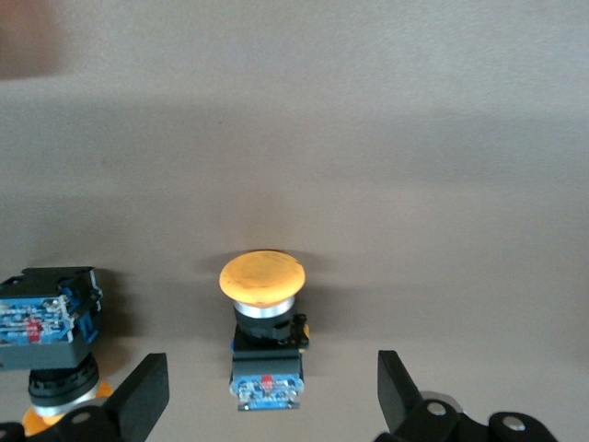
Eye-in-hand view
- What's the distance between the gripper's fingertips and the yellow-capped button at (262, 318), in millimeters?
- 22 millimeters
